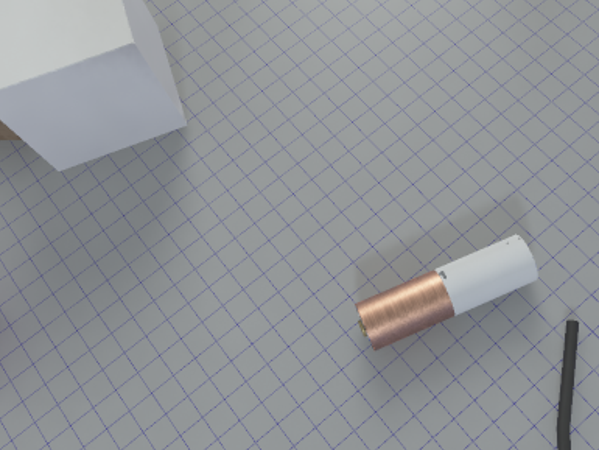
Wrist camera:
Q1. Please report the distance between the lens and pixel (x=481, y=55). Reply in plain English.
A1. 0.288m from the camera.

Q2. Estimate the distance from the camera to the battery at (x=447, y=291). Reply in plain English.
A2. Somewhere near 0.234m.

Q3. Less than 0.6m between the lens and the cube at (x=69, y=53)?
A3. Yep

